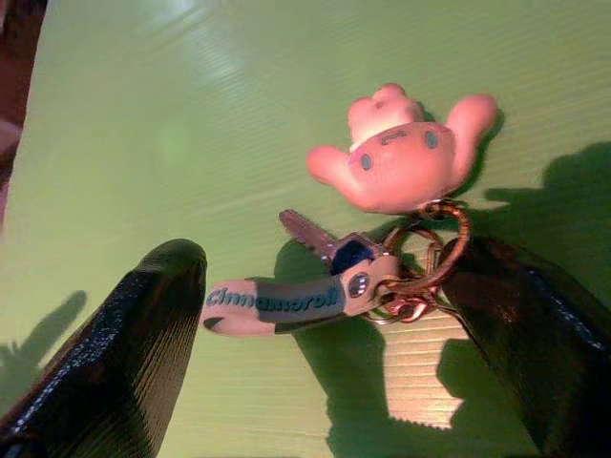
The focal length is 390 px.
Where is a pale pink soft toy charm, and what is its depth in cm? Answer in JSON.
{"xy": [406, 161], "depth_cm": 10.0}
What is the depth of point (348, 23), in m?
0.142
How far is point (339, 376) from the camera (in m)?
0.112
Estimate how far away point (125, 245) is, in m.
0.176
